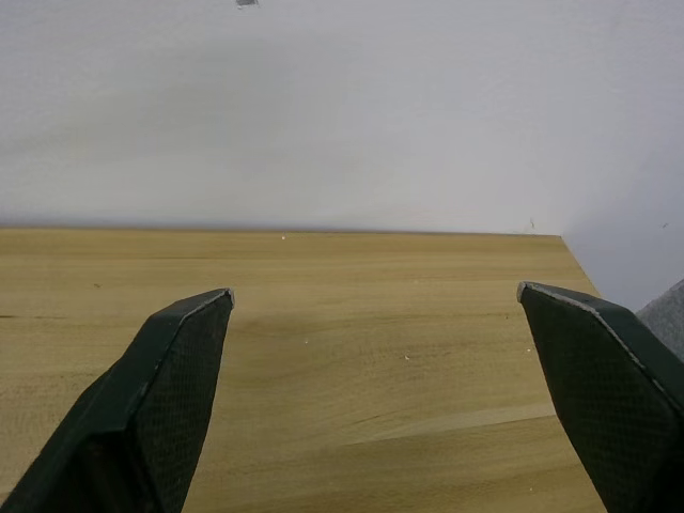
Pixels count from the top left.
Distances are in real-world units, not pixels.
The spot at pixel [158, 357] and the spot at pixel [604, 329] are 7.4 centimetres apart.
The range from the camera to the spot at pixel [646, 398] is 6.1 centimetres.
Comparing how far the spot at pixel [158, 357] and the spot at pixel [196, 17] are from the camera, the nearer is the spot at pixel [158, 357].
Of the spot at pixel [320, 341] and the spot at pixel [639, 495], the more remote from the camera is the spot at pixel [320, 341].
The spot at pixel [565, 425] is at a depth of 8.1 centimetres.
